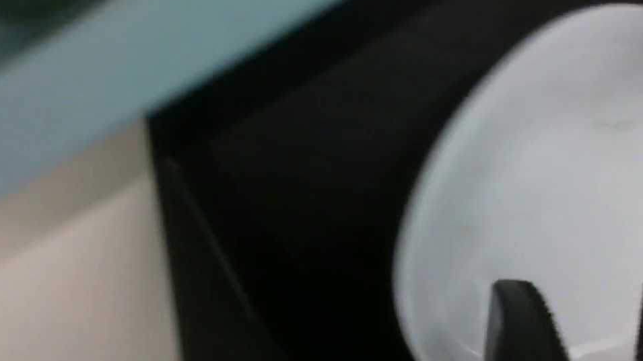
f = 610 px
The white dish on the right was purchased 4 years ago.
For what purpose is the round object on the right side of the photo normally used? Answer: It appears to be a plate or shallow dish, which is normally used for holding or serving food.
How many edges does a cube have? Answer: Twelve edges
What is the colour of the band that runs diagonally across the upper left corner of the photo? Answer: The band is pale blue.
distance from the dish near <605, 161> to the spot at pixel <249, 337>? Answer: 11.6 cm
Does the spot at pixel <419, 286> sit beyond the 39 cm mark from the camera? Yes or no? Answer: no
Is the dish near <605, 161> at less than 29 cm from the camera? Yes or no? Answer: yes
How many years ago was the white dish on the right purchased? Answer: The white dish was purchased 4 years ago.
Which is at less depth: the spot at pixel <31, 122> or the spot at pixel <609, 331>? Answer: the spot at pixel <31, 122>
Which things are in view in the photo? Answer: A white dish, a dark surface, a pale blue band, an off-white area and a black gripper finger
